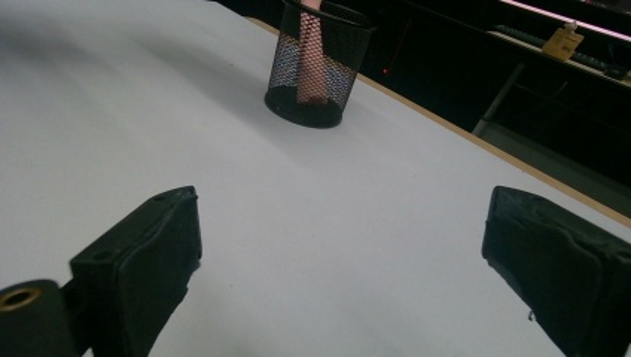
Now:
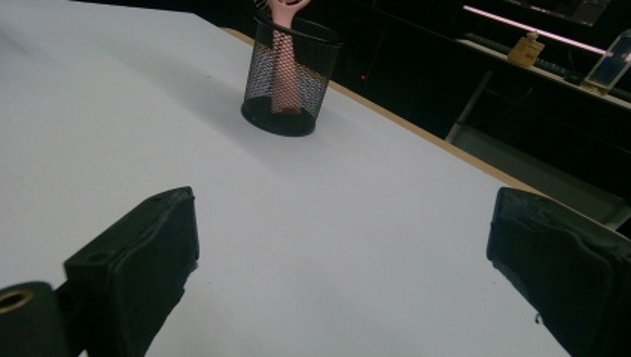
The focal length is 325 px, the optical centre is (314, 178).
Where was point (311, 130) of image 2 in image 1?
[338, 121]
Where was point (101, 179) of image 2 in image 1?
[119, 168]
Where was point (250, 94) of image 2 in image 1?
[275, 82]
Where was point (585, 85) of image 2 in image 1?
[627, 79]
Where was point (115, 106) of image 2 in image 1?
[136, 93]
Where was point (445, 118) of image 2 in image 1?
[471, 114]
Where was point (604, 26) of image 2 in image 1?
out of view
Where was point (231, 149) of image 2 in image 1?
[254, 140]
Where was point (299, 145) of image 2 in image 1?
[325, 136]
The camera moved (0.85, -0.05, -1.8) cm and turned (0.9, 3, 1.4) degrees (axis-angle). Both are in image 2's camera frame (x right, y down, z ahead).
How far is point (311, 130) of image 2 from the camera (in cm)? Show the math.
In image 1: (338, 121)
Lens distortion: small
With the camera's turn undone = (338, 121) rotated by (-0.9, -3, -1.4) degrees = (320, 126)
Shift in x = 320 − 311 = 9 px, too small to triangulate
Depth by eye ≈ 35.2 cm
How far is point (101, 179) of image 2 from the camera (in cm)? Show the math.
In image 1: (119, 168)
Lens distortion: small
With the camera's turn undone = (119, 168) rotated by (-0.9, -3, -1.4) degrees = (95, 178)
Shift in x = 95 − 101 = -6 px, too small to triangulate
Depth by eye ≈ 20.6 cm
